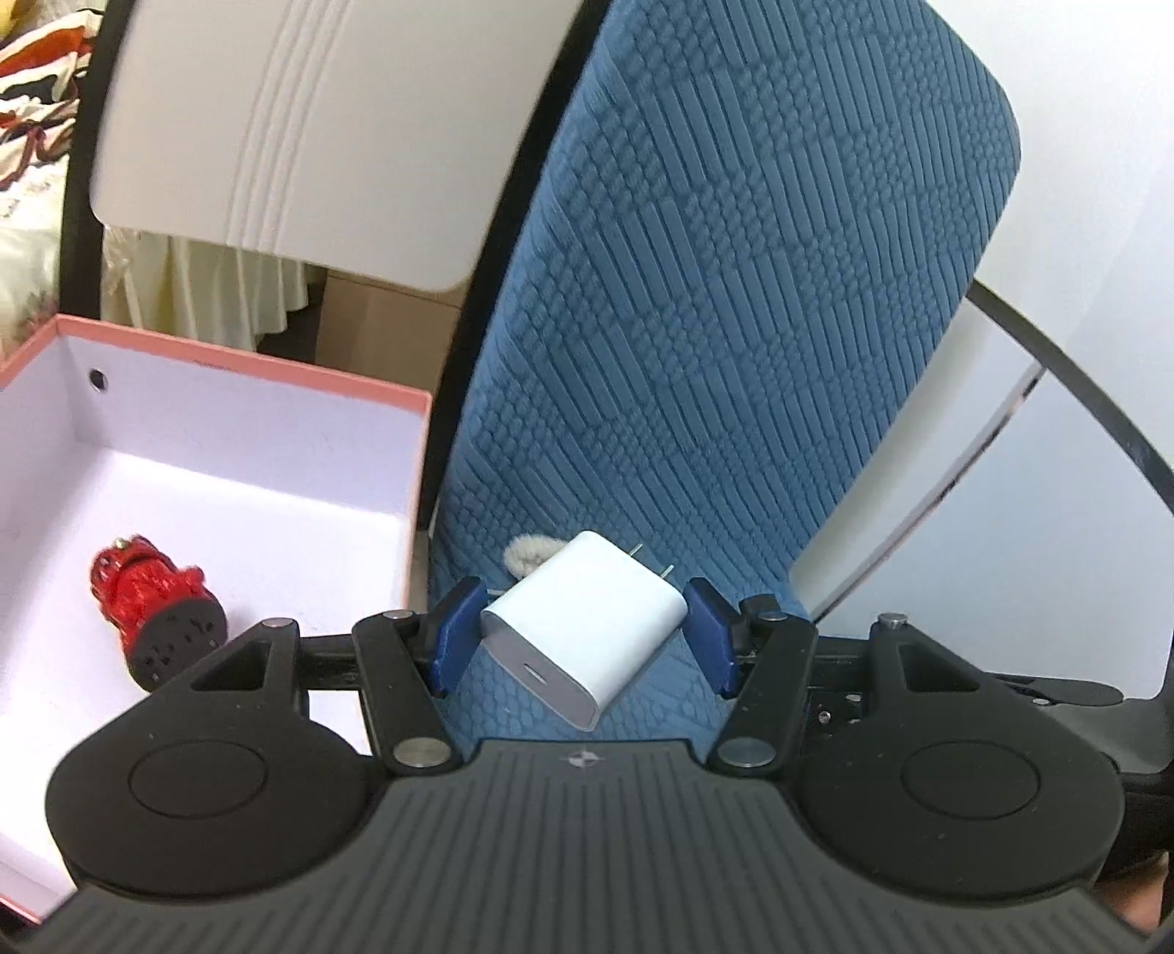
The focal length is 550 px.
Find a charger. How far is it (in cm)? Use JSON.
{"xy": [577, 630], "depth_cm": 11.8}
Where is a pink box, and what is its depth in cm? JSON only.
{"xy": [275, 475], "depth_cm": 35.0}
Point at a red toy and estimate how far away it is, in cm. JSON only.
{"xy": [169, 621], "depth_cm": 20.5}
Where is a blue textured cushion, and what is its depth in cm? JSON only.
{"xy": [772, 194], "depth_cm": 28.1}
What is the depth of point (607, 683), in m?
0.111
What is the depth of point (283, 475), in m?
0.352
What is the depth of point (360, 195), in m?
0.272
